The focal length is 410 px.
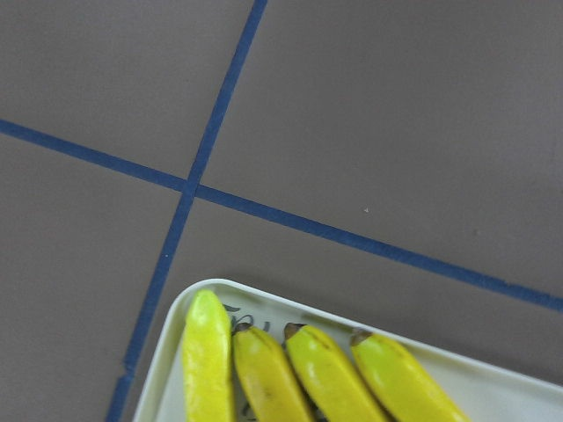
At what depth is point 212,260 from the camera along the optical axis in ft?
0.970

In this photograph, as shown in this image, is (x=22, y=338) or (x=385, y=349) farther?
(x=22, y=338)

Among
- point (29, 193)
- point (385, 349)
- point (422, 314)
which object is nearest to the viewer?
point (385, 349)

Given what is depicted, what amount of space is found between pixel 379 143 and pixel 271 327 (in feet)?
0.510

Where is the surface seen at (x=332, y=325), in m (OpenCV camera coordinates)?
(0.036, 0.078, 0.285)

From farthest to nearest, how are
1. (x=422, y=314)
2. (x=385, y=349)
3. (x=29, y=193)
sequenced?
(x=29, y=193) → (x=422, y=314) → (x=385, y=349)

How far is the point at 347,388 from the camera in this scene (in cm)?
25.0

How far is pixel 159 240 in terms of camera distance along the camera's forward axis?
29.9 centimetres

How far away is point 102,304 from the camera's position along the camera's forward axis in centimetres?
29.3

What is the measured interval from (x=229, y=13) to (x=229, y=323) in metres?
0.238

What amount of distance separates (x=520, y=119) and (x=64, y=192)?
345 mm

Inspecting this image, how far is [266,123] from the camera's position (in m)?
0.310

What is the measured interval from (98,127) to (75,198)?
57 millimetres

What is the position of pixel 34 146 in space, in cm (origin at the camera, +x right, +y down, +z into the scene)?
(-18.9, -5.1, 31.3)

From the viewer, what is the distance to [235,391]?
0.267 m

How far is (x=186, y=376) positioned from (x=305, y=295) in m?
0.095

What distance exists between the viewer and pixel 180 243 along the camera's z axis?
29.8 cm

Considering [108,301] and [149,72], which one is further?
[149,72]

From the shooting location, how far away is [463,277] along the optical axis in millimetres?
289

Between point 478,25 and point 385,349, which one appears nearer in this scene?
point 385,349

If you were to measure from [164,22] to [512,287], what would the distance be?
33.0cm

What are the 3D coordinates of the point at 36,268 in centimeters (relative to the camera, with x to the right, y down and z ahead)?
(-17.9, 4.0, 29.8)

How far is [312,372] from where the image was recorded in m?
0.254
